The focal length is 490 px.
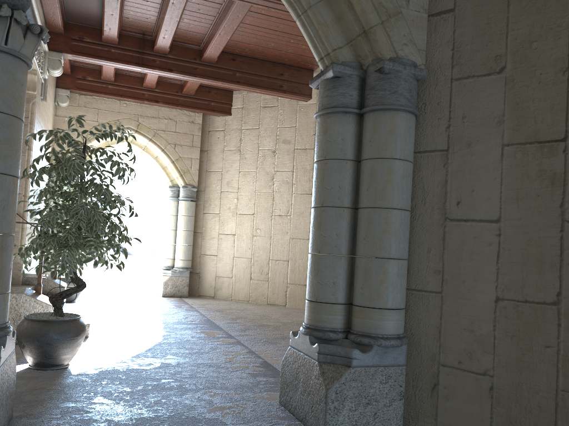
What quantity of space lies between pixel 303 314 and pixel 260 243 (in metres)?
1.48

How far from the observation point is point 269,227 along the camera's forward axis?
7.49 metres

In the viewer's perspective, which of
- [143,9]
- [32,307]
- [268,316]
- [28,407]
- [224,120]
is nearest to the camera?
[28,407]

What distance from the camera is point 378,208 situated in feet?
7.49

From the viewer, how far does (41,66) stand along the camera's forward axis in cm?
523

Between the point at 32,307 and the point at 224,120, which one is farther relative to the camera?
the point at 224,120

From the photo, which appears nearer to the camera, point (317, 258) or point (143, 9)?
point (317, 258)

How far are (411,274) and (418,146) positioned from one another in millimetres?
635

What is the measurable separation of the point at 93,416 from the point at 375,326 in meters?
1.38

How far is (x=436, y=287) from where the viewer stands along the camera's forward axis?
234cm

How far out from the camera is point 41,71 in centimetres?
521

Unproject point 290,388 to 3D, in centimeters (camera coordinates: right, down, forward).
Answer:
(3, 79, 254)

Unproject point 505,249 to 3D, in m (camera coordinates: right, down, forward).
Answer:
(0.96, 0.06, 2.15)

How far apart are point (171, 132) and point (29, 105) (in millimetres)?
2696

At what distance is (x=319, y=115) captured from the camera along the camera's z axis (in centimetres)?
247

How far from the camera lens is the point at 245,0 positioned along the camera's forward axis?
4178 millimetres

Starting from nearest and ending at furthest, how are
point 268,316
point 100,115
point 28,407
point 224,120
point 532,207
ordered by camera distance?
point 532,207
point 28,407
point 268,316
point 100,115
point 224,120

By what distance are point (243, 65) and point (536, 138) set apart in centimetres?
494

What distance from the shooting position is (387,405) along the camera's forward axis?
2259 millimetres

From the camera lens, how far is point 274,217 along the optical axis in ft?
24.5

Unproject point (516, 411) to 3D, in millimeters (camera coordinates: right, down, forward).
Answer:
(977, 743, 2074)

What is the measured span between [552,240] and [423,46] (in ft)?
3.56
